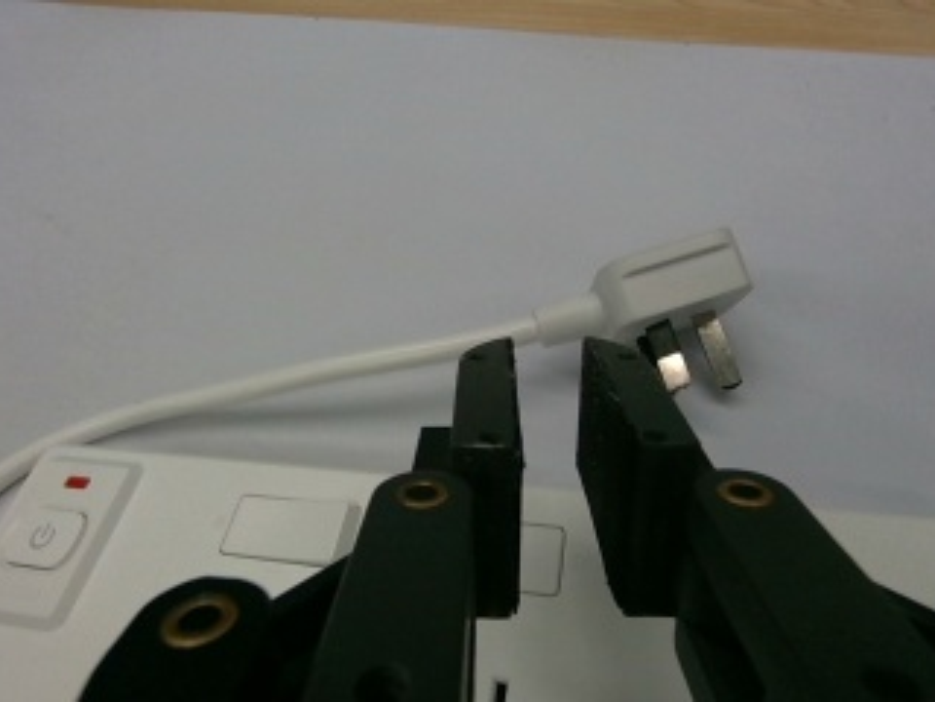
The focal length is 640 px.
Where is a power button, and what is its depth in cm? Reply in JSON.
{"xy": [48, 530], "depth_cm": 14.4}
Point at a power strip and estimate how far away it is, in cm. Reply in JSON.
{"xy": [127, 522], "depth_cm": 14.3}
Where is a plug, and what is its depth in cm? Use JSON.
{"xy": [664, 291], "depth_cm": 15.1}
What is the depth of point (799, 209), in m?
0.203
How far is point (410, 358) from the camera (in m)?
0.166
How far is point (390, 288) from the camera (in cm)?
21.1
